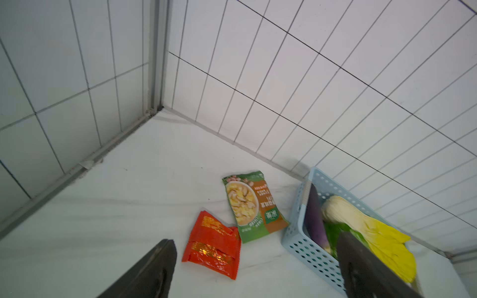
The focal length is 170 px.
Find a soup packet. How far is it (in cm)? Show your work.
Location: (260, 219)
Endpoints: (245, 174), (266, 234)
Apparent size = √((266 - 245)² + (234 - 174)²) = 64 px
Actual size ≈ 14.4 cm
Distance = focal length · actual size / apparent size = 170 · 14.4 / 64 = 38.2 cm
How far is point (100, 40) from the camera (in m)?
0.275
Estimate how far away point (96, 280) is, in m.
0.223
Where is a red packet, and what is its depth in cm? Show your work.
Location: (212, 248)
Endpoints: (190, 235), (239, 252)
Apparent size = √((239 - 190)² + (252 - 235)²) = 52 px
Actual size ≈ 9.4 cm
Distance = focal length · actual size / apparent size = 170 · 9.4 / 52 = 30.7 cm
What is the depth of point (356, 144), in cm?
45.5
